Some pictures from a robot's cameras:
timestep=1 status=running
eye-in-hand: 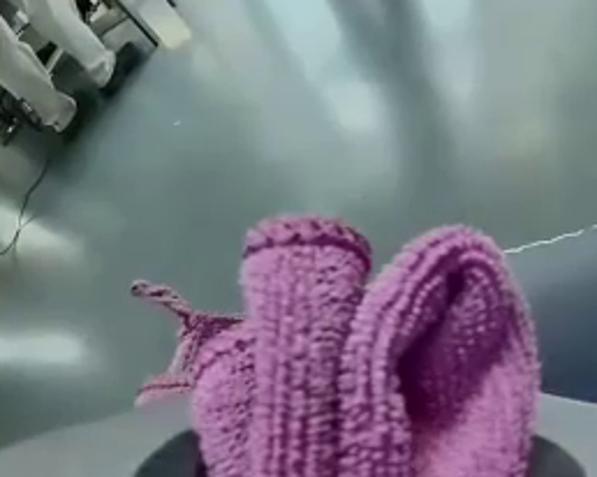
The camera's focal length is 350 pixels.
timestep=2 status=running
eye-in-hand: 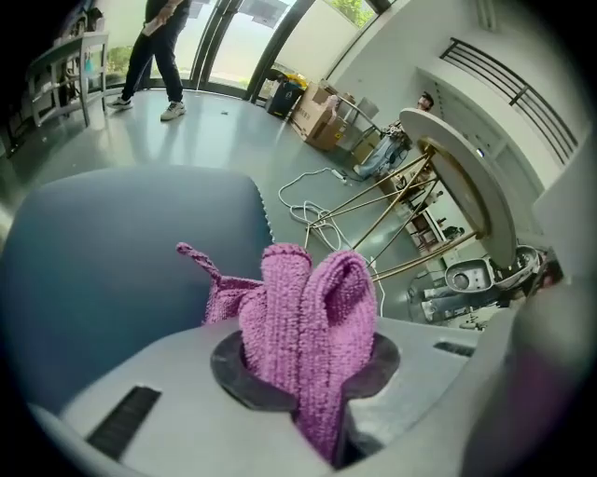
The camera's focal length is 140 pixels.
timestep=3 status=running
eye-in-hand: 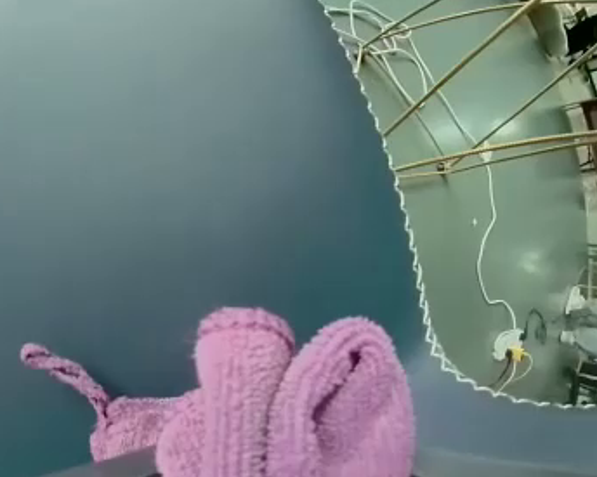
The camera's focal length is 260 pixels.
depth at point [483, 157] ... 0.909 m
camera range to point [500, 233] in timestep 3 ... 0.957 m
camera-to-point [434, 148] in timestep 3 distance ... 0.799 m
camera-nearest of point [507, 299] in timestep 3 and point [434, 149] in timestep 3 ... point [434, 149] in timestep 3
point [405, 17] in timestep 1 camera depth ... 0.768 m
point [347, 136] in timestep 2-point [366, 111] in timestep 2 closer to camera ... point [366, 111] in timestep 2
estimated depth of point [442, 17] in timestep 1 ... 0.716 m
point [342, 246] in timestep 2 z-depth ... 0.925 m
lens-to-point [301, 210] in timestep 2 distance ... 0.884 m
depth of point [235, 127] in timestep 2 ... 1.013 m
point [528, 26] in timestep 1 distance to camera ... 0.596 m
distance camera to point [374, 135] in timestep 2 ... 2.233 m
